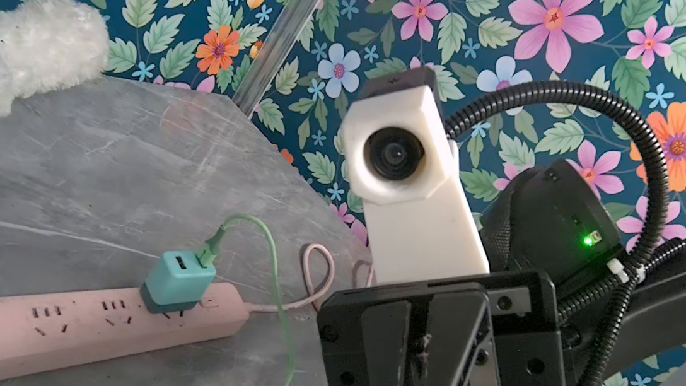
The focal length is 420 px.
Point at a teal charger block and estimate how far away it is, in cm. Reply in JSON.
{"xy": [172, 290], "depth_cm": 32.9}
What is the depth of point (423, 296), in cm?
15.3
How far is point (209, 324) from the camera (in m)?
0.374
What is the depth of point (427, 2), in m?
0.714
